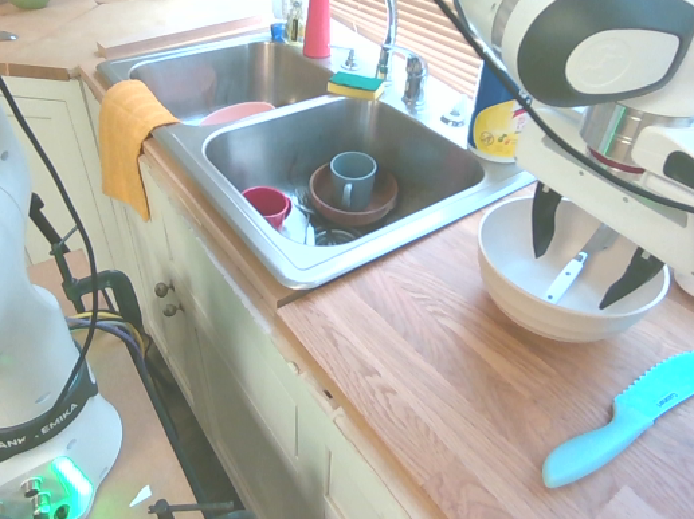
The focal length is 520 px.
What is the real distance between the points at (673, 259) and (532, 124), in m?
0.17
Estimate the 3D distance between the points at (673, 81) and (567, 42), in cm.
9.8
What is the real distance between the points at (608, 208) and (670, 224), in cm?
5.2
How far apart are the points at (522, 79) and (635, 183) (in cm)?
16.1
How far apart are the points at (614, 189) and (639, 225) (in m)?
0.04
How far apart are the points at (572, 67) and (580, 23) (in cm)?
2.8
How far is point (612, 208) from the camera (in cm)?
45.7
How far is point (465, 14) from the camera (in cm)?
44.2
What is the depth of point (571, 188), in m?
0.49
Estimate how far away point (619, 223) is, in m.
0.46
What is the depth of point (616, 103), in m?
0.40
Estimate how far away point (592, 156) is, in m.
0.45
